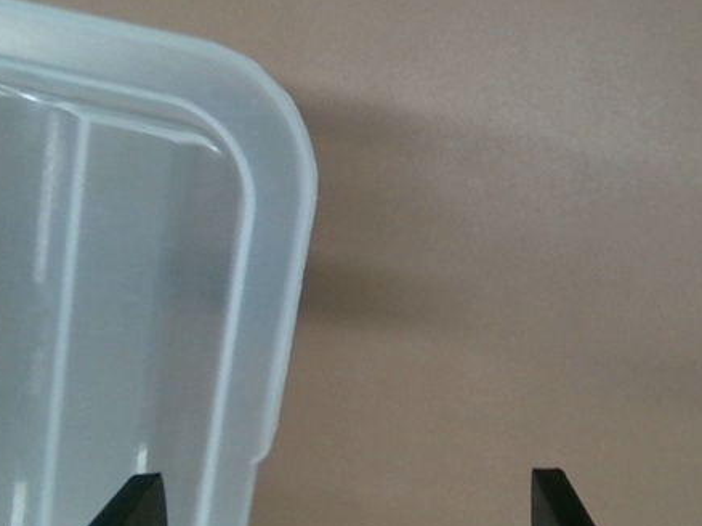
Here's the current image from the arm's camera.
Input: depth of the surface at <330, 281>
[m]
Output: 0.346 metres from the camera.
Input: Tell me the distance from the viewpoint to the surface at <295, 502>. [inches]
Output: The depth is 14.8 inches.
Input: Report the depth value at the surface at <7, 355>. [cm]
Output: The camera is 35.8 centimetres from the surface at <7, 355>.
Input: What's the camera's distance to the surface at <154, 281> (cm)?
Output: Depth: 34.6 centimetres.
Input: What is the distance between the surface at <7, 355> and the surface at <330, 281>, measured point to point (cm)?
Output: About 18.6 centimetres, straight-line.
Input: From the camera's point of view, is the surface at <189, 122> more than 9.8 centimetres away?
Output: yes
